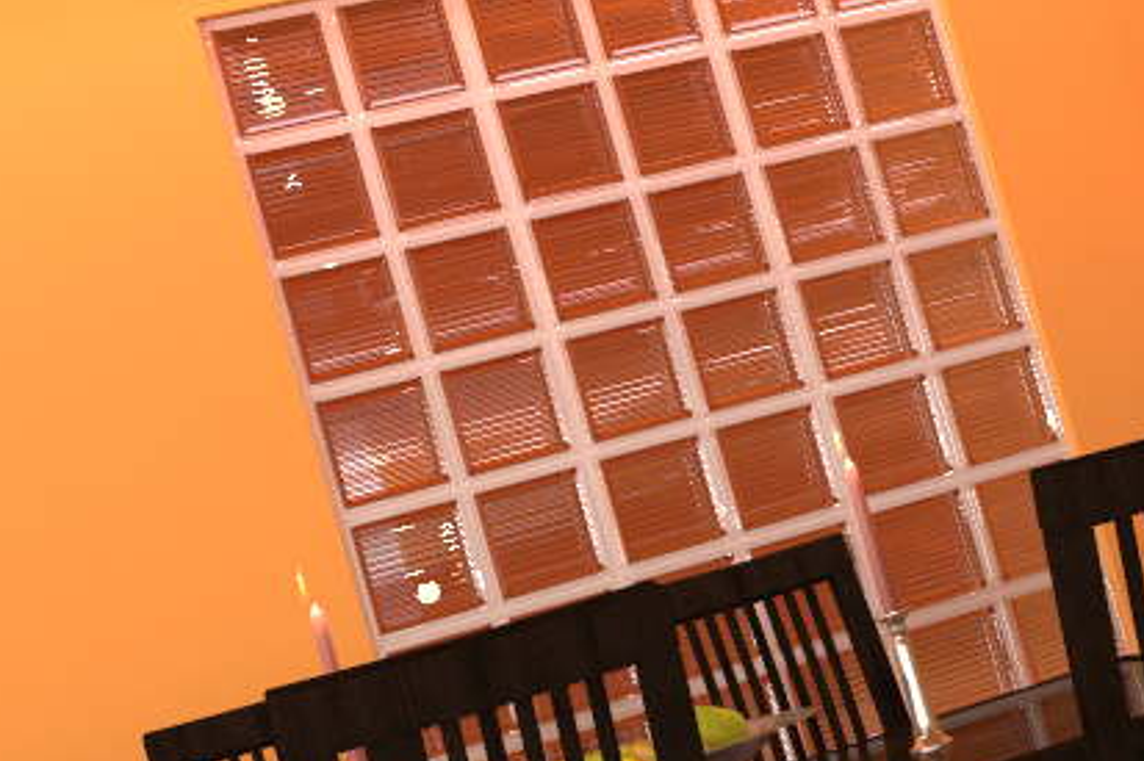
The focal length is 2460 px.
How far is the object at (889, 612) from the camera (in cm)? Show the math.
Opposite edges: (838, 431), (924, 758)
Actual size ~ 32.5 cm
Size in pixels = sqrt((924 - 838)**2 + (758 - 431)**2) = 338 px
Distance from the camera = focal length * actual size / size in pixels = 2460 * 32.5 / 338 = 236.5 cm
